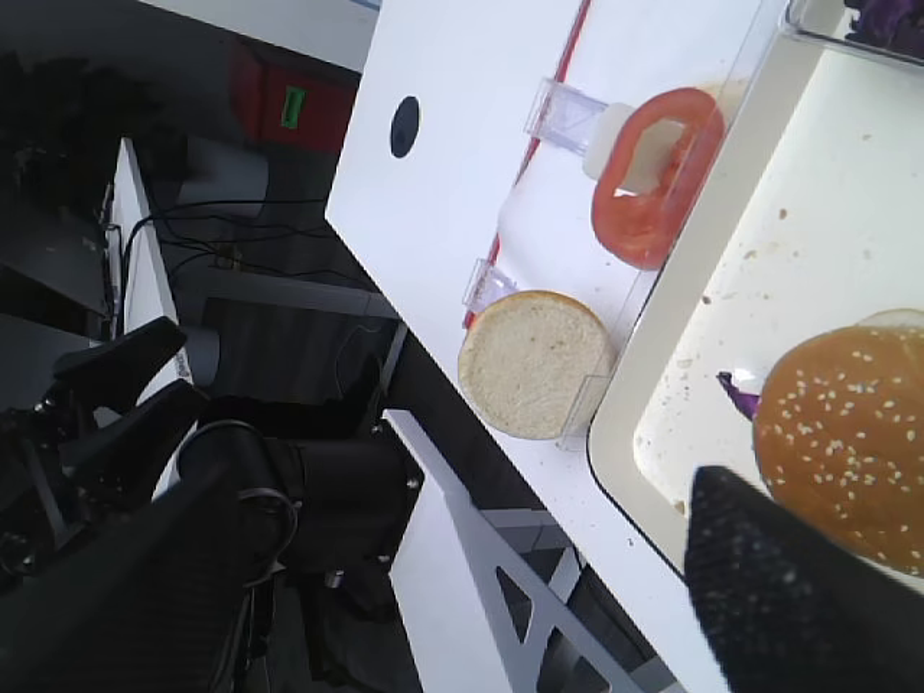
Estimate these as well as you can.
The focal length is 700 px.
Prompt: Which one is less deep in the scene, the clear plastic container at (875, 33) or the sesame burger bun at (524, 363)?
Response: Going with the clear plastic container.

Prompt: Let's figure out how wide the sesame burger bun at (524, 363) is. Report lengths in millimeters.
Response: 72 millimetres

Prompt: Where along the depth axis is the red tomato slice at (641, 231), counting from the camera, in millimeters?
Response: Roughly 360 millimetres.

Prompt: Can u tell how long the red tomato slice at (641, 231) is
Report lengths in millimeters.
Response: Somewhere around 85 millimetres.

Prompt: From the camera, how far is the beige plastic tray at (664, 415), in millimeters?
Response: Its depth is about 367 millimetres.

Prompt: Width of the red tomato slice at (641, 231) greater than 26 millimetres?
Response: yes

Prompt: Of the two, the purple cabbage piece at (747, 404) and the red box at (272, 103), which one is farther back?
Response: The red box is further away.

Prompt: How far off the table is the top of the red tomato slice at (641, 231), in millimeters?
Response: Its top is 54 millimetres up.

